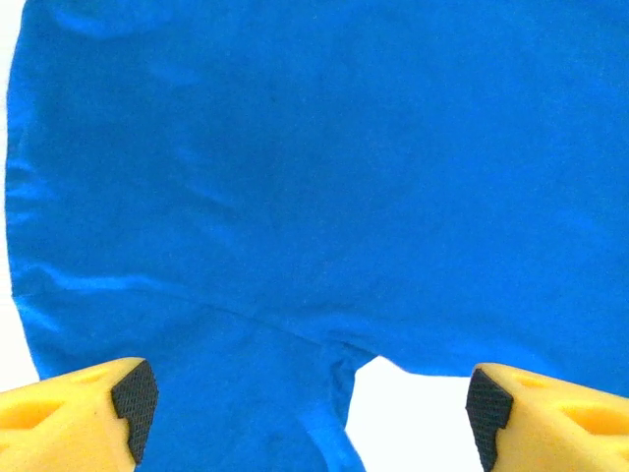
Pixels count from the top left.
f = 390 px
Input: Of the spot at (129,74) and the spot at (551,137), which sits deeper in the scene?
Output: spot at (551,137)
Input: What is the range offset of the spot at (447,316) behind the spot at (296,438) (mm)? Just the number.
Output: 38
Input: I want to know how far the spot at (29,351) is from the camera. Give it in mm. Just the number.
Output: 215
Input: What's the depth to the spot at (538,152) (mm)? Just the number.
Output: 327
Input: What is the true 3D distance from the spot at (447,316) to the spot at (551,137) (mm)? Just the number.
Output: 194
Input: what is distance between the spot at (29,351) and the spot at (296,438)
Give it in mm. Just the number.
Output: 162
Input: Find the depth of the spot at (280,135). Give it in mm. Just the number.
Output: 268
